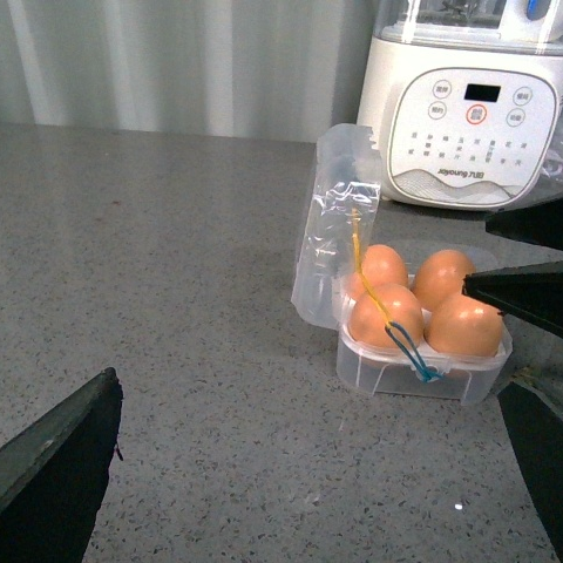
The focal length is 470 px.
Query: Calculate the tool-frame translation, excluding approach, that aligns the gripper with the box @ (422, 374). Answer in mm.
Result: Move the gripper 78 mm to the right and 105 mm down.
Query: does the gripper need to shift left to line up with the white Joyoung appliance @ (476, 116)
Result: No
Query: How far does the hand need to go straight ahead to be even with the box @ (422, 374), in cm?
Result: Approx. 12.7 cm.
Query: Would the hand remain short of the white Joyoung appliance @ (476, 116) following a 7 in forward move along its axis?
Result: Yes
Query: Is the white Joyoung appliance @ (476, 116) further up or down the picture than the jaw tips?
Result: The white Joyoung appliance @ (476, 116) is further up in the picture.
